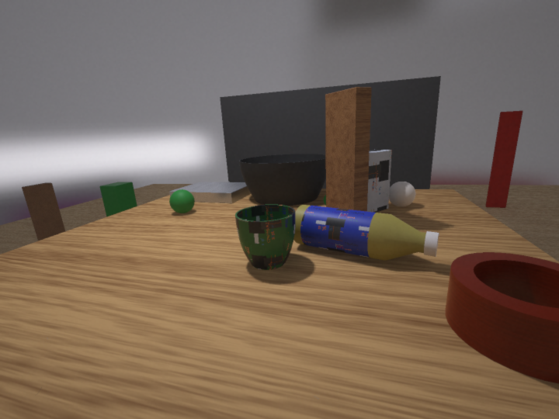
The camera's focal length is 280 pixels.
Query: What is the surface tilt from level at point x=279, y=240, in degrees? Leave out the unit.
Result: 82
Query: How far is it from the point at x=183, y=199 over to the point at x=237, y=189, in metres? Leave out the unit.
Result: 0.165
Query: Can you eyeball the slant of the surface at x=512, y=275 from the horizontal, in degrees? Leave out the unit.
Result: 90
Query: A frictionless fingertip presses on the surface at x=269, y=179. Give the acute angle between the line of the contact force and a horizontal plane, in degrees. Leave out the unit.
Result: 14
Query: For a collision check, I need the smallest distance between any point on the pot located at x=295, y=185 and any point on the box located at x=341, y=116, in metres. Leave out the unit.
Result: 0.089
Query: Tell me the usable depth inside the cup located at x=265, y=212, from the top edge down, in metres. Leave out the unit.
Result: 0.070
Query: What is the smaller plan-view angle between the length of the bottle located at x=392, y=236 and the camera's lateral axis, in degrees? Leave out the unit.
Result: 33
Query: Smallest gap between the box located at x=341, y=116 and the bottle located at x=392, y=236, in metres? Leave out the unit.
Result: 0.064
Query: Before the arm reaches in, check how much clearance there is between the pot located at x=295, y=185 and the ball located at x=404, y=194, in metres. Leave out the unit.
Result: 0.153
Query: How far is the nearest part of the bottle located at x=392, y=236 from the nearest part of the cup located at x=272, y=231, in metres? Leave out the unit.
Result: 0.014
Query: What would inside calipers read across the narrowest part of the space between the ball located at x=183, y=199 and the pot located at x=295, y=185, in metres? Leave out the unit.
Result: 0.132
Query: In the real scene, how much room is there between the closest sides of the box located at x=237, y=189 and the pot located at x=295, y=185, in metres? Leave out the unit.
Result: 0.023
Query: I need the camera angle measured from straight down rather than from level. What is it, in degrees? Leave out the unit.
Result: 74
